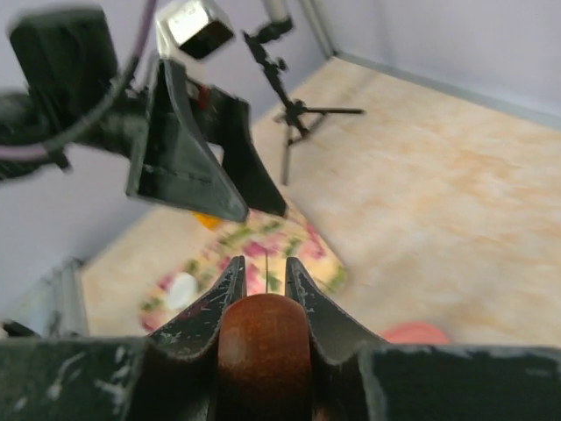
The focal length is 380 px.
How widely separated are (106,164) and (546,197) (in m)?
0.728

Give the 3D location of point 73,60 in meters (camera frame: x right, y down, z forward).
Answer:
(-0.161, -0.116, 0.291)

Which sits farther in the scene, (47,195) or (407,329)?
(47,195)

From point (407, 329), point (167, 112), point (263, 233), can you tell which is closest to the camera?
point (167, 112)

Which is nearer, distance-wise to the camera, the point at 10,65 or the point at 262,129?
the point at 10,65

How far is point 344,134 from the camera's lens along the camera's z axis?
2.118 ft

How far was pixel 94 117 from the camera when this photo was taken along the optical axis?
295mm

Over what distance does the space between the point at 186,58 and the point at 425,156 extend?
36.4 centimetres

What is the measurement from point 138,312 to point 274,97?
0.529 meters

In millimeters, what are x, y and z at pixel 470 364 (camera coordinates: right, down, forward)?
(19, 15, 37)

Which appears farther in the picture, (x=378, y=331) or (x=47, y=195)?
(x=47, y=195)

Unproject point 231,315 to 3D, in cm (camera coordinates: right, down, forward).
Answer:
(-1.1, 2.5, 8.9)

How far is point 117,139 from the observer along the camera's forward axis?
1.029 feet

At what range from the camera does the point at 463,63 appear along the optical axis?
0.559 metres

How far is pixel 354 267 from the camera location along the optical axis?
0.481 m

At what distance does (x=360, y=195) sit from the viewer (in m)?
0.549

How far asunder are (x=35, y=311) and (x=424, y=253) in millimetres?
748

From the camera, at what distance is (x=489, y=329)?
36.8cm

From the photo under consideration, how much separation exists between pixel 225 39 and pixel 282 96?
30.3 centimetres

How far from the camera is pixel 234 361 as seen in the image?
7.9 cm

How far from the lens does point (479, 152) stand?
0.497m

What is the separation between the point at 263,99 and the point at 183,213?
31.3cm

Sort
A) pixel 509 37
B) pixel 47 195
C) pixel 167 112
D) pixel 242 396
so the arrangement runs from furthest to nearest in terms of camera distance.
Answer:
pixel 47 195, pixel 509 37, pixel 167 112, pixel 242 396
